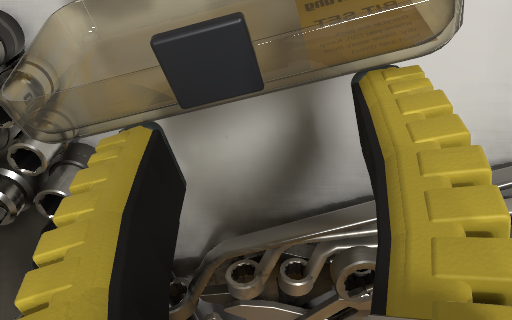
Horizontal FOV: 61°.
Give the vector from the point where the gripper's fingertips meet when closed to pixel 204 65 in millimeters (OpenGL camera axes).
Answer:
(-14, 16, 40)

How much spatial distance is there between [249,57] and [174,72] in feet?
0.059

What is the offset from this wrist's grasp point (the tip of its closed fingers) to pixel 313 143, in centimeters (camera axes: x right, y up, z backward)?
(2.7, 0.3, -8.3)

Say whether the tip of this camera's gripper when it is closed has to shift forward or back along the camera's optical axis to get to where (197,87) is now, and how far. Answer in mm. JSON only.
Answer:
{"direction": "back", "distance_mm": 35}

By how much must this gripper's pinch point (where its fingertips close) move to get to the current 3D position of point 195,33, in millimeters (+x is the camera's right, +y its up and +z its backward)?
(-15, 22, 45)

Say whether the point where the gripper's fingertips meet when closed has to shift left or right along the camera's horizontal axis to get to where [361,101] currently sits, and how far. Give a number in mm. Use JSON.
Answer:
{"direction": "right", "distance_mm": 27}

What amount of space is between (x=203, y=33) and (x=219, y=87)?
0.047 feet

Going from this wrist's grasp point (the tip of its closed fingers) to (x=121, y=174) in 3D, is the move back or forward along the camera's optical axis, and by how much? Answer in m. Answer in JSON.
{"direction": "back", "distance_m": 0.024}

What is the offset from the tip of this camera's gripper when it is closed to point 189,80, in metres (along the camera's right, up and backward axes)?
(-0.018, 0.013, 0.037)

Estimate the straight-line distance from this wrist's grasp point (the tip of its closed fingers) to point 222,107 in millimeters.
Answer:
77

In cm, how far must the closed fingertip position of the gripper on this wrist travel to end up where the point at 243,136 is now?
8.2

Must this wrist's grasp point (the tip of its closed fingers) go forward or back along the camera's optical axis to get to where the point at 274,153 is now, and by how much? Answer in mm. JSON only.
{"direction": "forward", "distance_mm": 87}

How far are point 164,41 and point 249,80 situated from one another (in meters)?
0.021

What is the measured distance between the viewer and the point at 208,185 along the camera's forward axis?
0.240 m

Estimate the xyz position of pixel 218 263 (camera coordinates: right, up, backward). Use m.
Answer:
(-0.019, -0.053, -0.222)

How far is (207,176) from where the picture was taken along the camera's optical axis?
0.775ft

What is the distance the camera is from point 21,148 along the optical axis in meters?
0.195

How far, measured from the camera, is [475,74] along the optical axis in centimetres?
20.2

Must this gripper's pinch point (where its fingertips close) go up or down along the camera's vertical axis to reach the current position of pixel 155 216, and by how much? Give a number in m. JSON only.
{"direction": "down", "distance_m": 0.021}

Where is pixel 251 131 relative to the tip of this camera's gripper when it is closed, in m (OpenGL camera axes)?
(-0.004, 0.008, -0.080)
